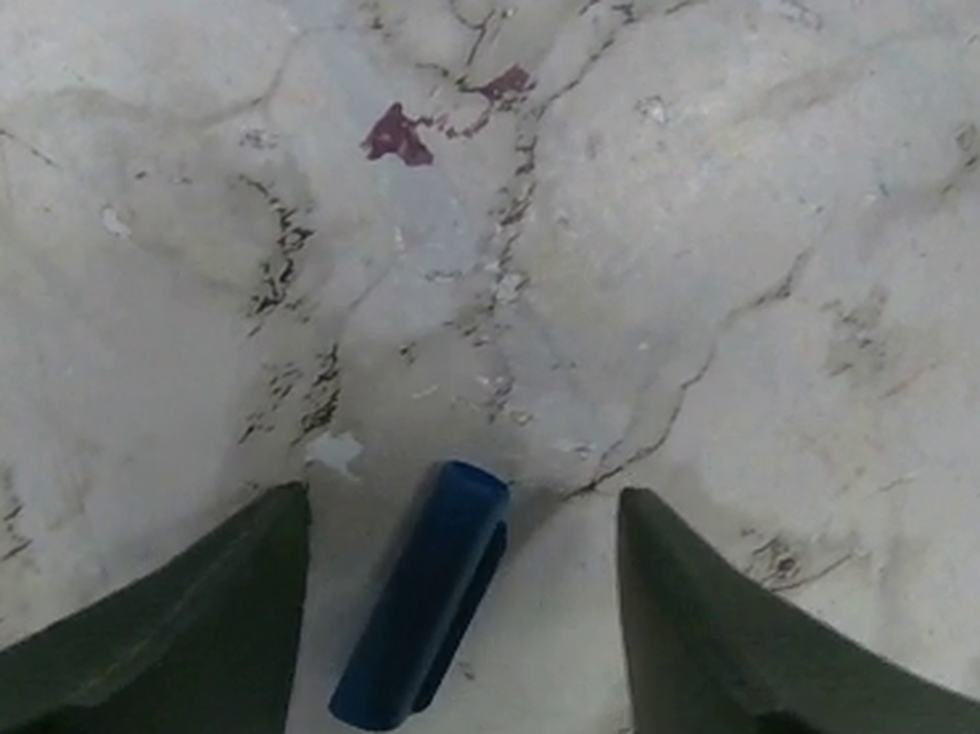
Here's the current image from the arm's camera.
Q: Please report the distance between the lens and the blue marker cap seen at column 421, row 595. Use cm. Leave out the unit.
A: 15
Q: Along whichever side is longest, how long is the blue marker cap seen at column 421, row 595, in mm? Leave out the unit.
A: 43
